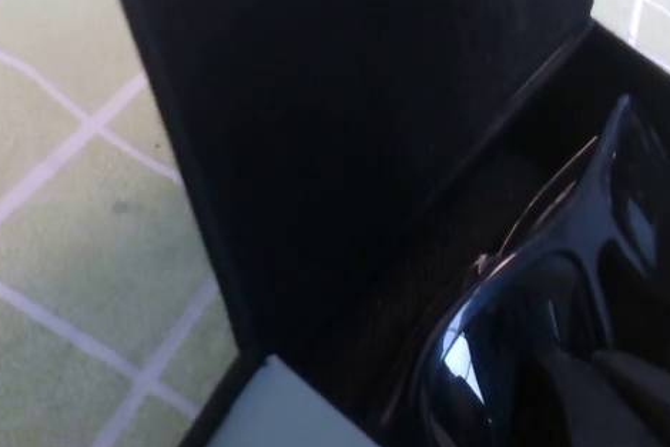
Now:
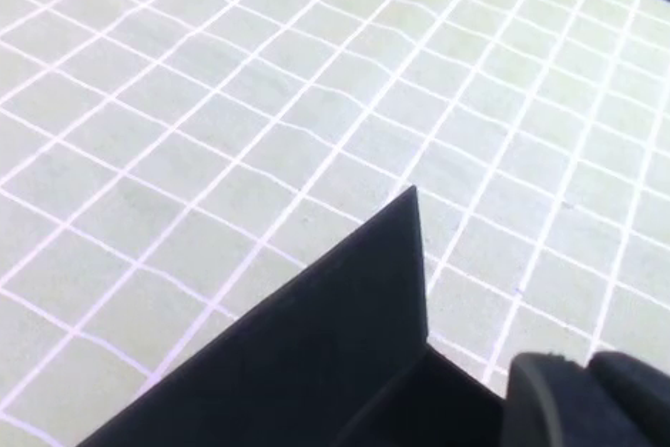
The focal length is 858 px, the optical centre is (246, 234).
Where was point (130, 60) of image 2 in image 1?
out of view
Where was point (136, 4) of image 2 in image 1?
out of view
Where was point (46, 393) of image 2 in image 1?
[21, 18]
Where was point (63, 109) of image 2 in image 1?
out of view
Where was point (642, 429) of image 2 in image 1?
on the gripper
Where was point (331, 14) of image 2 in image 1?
out of view
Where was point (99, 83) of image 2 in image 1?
out of view
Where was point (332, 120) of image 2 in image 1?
out of view
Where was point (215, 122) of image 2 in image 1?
out of view
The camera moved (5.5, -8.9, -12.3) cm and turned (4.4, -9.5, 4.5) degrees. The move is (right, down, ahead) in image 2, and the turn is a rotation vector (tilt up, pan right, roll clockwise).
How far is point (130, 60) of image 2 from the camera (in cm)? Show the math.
In image 1: out of view, so can't triangulate
Depth: about 47.2 cm
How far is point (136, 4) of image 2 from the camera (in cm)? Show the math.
In image 1: out of view, so can't triangulate
Depth: about 51.2 cm
